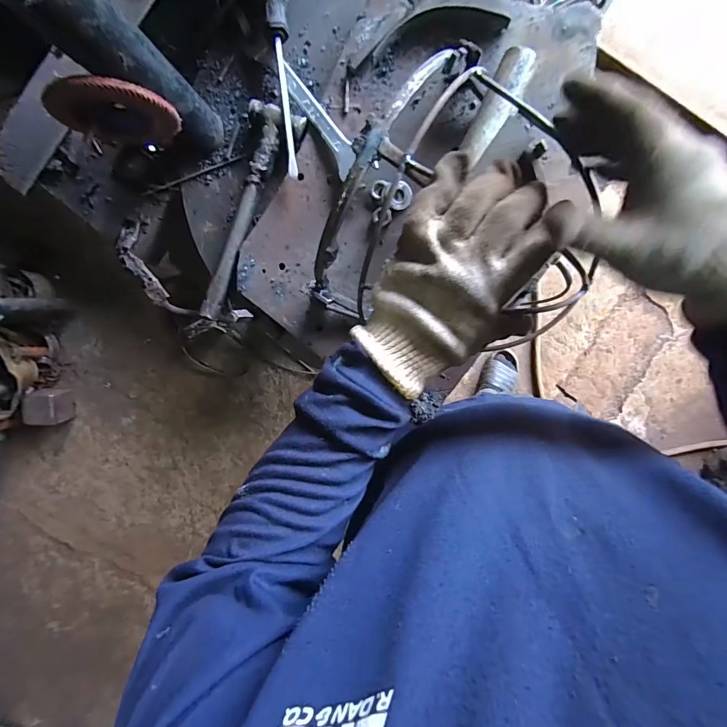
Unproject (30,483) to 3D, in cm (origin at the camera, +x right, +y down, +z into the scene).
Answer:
(-122.2, 43.9, 142.7)

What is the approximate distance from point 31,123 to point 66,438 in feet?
4.387

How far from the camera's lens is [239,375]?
1.318m

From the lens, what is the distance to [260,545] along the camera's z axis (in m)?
0.269

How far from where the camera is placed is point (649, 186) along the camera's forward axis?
23.3 cm

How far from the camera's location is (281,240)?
1.394 ft

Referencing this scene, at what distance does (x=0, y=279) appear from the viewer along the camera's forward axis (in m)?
1.262

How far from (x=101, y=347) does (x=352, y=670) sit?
1.469 meters

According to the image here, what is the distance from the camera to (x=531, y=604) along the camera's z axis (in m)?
0.189

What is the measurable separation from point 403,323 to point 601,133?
7.10 inches

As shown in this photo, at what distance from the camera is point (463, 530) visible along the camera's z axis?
23.4 centimetres

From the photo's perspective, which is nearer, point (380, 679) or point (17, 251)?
point (380, 679)

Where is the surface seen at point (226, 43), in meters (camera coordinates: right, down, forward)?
(-0.148, -0.345, 0.419)

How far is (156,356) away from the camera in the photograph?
1.330 m

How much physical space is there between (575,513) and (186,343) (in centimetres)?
127.0

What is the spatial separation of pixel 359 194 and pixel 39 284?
1355mm

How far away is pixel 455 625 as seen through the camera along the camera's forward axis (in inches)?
7.21

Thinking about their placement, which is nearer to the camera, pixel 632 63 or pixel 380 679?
pixel 380 679

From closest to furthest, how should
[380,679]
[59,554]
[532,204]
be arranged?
1. [380,679]
2. [532,204]
3. [59,554]

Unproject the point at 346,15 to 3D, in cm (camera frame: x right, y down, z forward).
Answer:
(-1.8, -37.1, 41.5)

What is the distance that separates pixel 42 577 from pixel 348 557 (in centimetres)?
177.5

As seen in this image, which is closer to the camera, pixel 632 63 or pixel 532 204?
pixel 532 204

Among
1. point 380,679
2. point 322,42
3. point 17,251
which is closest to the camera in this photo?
point 380,679
